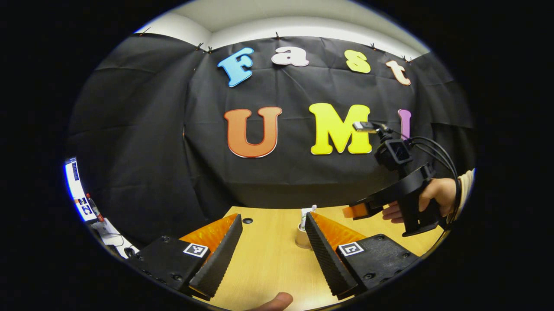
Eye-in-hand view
Question: Find the distance between pixel [259, 93] and the camera. Answer in centimetres. A rough figure will do.
Answer: ~68 cm

Question: How far back from the lens is pixel [280, 238] in centimetres? A rough figure will do.
Answer: ~43 cm

Question: What depth does the camera see pixel [314, 145] at in centimetres? A rough figure will do.
Answer: ~66 cm

Question: Say the depth of pixel [212, 106]. Answer in centimetres. A rough figure will do.
Answer: ~68 cm

Question: Pixel [248, 78] — depth in centimetres? A rough figure will do.
Answer: ~68 cm

Question: camera to pixel [209, 194] distance pls
Answer in centimetres. A rough figure will do.
Answer: ~73 cm

Question: Distance of pixel [330, 185] from the lens in centimetres? A rough figure will do.
Answer: ~66 cm

